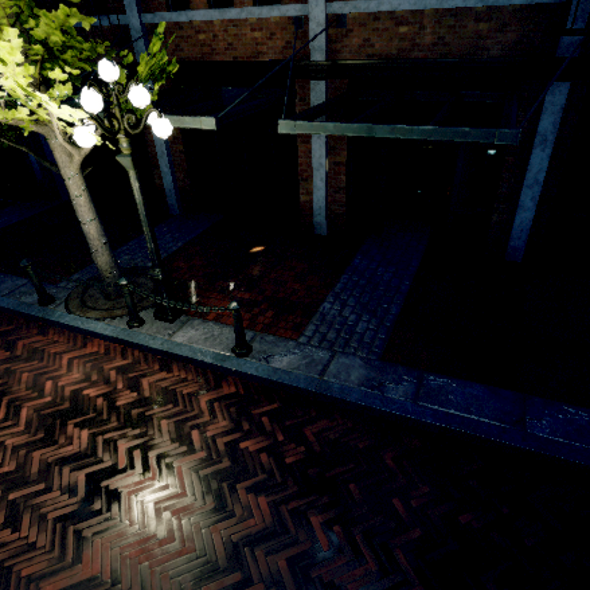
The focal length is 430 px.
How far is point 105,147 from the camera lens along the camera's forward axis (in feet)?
37.4

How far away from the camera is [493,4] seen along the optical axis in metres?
6.65

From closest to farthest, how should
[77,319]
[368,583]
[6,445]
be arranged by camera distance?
[368,583] < [6,445] < [77,319]

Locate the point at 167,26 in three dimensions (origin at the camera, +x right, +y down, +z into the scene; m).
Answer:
(-2.59, -5.43, 8.98)

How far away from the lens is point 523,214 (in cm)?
784

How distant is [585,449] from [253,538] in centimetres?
366

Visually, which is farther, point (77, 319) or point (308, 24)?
point (308, 24)

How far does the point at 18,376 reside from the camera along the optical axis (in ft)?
20.6

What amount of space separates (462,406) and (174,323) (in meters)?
4.51

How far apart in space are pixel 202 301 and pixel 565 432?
5.64 meters

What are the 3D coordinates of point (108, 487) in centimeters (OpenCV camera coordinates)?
(-204, 211, 465)

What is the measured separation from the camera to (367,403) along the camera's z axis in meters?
5.29

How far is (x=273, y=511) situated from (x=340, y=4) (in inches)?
309

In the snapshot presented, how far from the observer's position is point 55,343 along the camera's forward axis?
693 centimetres

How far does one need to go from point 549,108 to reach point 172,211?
27.6ft

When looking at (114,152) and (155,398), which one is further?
(114,152)

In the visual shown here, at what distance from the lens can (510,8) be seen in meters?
6.66

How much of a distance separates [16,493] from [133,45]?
878 cm

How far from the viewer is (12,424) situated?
5.50 m

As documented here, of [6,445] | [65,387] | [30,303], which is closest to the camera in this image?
[6,445]

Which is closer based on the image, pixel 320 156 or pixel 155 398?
pixel 155 398

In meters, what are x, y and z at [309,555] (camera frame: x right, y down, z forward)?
(0.14, 2.44, 3.92)

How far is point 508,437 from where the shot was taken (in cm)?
476
